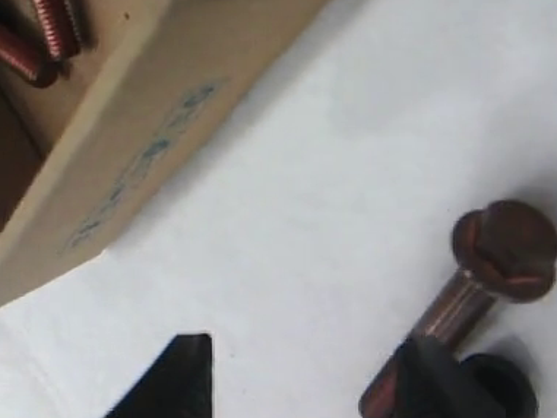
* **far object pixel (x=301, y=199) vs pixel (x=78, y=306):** pixel (x=78, y=306)
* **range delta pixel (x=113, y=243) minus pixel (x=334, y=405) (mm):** 44
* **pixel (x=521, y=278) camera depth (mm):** 126
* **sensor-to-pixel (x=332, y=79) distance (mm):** 156
